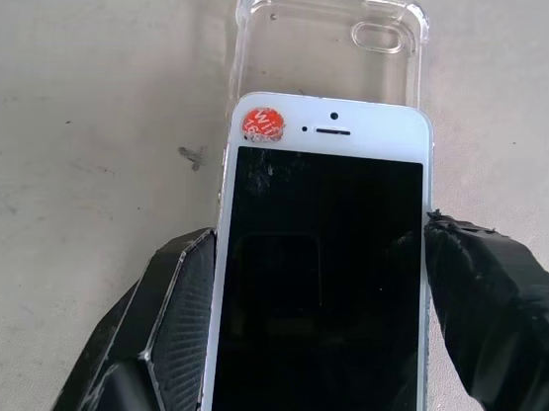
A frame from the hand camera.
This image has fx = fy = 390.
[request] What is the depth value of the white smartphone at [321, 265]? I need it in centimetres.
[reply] 9.7
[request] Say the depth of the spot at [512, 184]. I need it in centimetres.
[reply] 11.6
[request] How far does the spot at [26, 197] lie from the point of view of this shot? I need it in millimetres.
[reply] 107
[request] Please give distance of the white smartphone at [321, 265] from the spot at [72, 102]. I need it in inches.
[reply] 3.3
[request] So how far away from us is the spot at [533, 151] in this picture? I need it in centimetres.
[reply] 11.8
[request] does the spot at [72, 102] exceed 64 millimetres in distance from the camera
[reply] Yes.
